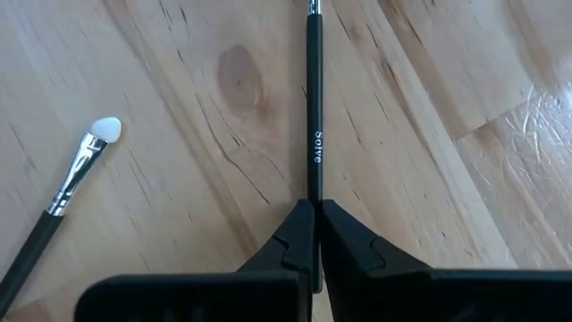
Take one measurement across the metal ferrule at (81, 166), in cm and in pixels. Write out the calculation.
True size ≈ 2.4 cm
Endpoints: (55, 215), (97, 137)
Apparent size = √((97 − 55)² + (215 − 137)²) = 89 px
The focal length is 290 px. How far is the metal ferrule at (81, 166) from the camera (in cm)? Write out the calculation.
Depth = focal length × true size / apparent size = 290 × 2.4 / 89 = 7.8 cm
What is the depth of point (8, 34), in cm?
8.1
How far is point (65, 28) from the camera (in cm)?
8.2
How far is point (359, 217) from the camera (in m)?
0.090
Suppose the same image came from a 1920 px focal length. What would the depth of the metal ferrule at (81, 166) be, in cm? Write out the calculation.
Depth = focal length × true size / apparent size = 1920 × 2.4 / 89 = 51.8 cm
